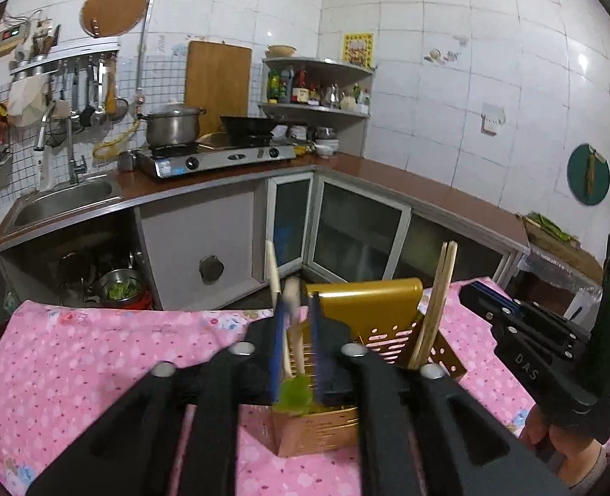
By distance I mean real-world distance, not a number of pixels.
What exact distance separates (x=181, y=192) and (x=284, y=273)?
0.835m

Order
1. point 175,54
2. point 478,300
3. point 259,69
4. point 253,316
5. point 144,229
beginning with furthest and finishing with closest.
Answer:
point 259,69
point 175,54
point 144,229
point 253,316
point 478,300

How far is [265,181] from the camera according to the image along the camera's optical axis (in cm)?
112.8

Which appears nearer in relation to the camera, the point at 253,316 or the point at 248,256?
the point at 253,316

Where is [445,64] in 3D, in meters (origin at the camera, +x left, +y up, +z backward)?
(-0.871, 1.097, -1.079)

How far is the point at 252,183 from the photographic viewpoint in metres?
1.135

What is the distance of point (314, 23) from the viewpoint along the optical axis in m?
1.449

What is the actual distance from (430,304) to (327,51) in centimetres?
207.1

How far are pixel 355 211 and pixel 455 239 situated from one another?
1.703 feet

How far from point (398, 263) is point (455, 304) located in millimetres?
758

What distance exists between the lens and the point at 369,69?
137.6cm

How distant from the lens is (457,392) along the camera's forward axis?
0.053m

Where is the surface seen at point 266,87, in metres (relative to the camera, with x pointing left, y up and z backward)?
(0.255, 1.077, -1.471)

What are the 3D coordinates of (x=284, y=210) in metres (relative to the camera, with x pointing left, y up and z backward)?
(0.107, 0.189, -1.299)

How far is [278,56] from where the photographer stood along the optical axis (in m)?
1.298

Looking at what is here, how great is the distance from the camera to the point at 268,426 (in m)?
0.226

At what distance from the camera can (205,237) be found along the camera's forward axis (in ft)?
3.483

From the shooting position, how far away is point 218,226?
1.096m

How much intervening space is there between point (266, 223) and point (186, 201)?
0.425m

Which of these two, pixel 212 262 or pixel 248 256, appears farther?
pixel 248 256

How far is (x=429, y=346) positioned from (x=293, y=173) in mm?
1118

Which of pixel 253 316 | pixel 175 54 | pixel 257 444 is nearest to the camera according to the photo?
pixel 257 444

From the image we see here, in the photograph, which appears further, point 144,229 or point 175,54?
point 175,54
